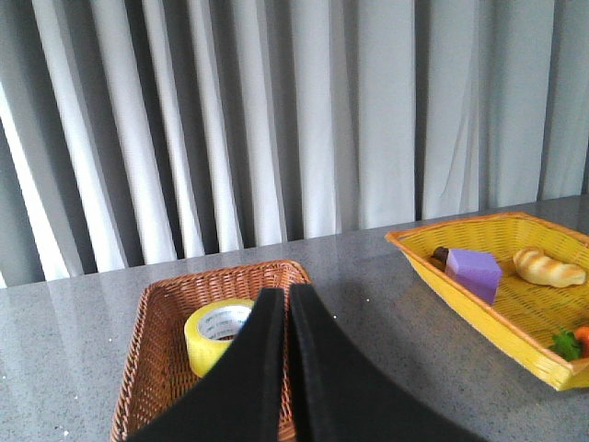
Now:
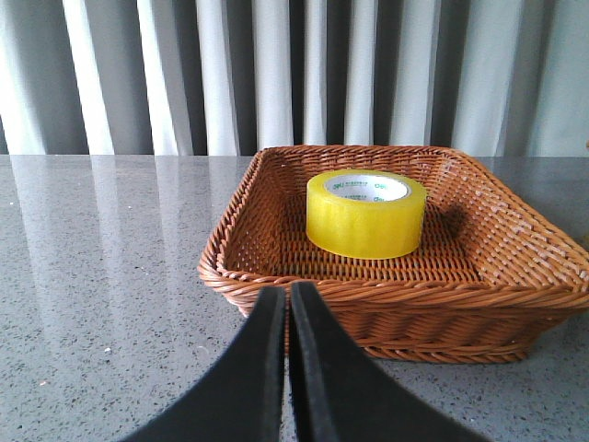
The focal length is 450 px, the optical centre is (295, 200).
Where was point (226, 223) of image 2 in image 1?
[125, 394]
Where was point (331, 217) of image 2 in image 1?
[205, 360]
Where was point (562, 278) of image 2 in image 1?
hidden
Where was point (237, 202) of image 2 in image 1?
[131, 365]
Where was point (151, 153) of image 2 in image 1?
[42, 279]
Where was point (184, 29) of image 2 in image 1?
[59, 171]
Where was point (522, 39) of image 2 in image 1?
[338, 149]
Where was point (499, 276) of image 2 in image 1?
hidden
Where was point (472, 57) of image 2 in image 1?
[306, 166]
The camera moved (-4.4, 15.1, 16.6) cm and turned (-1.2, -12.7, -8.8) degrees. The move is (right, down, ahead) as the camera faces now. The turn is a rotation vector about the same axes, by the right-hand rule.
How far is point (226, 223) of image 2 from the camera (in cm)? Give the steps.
In image 1: (125, 394)
Lens distortion: small
Corrected for the turn = (125, 394) rotated by (1.2, 12.7, 8.8) degrees = (208, 353)
Disparity in y = 353 - 223 = 130 px
Pixels from centre = 353 - 200 = 153 px
Depth = (focal length * move down - pixels from centre * move ahead) / disparity = (450 * 15.1 - 153 * 16.6) / 130 = (6795 - 2539.8) / 130 = 4255.2 / 130 = 32.7 cm
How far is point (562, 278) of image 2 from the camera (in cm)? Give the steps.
In image 1: hidden, so can't triangulate
Depth by eye ~ 28.8 cm
